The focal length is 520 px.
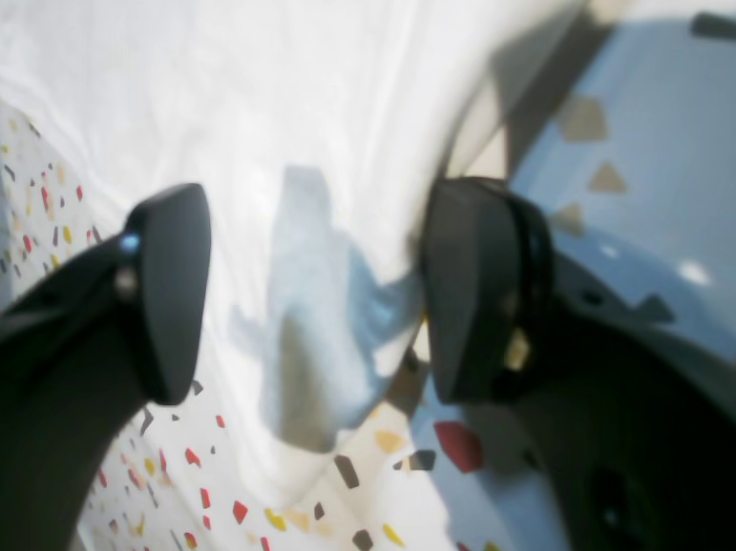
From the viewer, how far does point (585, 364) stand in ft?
0.250

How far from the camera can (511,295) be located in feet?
0.258

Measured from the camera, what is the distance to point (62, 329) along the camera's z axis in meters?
0.071

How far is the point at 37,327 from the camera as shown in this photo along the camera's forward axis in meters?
0.068

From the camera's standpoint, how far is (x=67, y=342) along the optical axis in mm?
71

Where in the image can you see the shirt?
(243,52)

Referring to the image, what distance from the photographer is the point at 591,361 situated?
75 millimetres
